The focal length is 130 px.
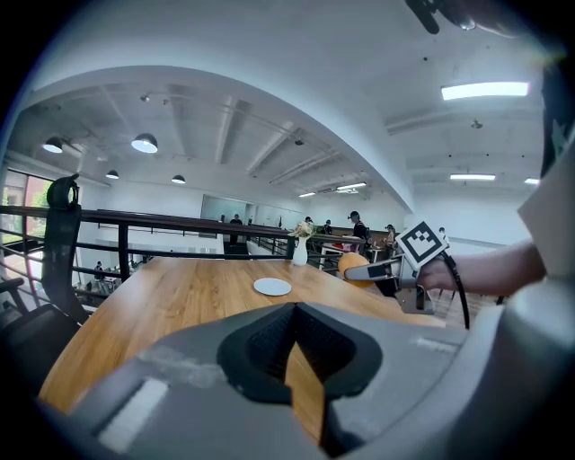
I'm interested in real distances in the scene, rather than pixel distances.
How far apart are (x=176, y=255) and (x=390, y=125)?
3.89 metres

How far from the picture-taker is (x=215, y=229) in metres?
0.85

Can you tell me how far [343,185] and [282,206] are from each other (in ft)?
9.22

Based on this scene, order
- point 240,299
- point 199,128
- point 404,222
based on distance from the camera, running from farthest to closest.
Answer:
point 404,222
point 199,128
point 240,299

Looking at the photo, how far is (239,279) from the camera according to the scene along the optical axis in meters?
0.57

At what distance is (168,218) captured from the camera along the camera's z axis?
2.244ft

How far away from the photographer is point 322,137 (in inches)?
54.62

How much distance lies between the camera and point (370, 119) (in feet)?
6.06

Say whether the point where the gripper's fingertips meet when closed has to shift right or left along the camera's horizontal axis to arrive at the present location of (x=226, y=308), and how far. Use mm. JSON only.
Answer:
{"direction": "left", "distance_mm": 194}

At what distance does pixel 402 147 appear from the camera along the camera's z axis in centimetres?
247.7

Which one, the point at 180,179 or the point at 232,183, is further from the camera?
the point at 232,183

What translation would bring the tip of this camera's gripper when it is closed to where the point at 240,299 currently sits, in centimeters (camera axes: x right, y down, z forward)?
(-17.3, 17.5, 30.4)

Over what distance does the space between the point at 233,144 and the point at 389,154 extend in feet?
15.32

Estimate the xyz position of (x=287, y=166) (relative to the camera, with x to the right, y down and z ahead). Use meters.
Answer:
(-0.062, -2.570, 5.021)

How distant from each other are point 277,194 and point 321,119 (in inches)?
199.79

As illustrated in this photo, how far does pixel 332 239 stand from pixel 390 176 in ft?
6.75

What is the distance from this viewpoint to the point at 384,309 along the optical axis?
42.4 centimetres

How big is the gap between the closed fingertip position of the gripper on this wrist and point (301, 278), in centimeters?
61.7

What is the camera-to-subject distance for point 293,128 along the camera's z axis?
9.041 ft

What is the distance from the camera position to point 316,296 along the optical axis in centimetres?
51.6

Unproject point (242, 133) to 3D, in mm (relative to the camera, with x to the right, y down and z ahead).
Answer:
(-1436, -2994, 3461)

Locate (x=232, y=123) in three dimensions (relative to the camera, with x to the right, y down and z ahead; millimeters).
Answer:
(-1595, -3029, 3021)

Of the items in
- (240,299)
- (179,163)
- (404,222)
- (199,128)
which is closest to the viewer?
(240,299)

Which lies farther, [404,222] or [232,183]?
[232,183]

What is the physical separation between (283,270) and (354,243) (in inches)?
52.57

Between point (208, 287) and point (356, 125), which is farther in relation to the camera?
point (356, 125)

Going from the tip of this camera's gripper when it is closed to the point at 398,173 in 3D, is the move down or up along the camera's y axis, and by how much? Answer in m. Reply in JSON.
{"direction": "up", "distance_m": 1.429}
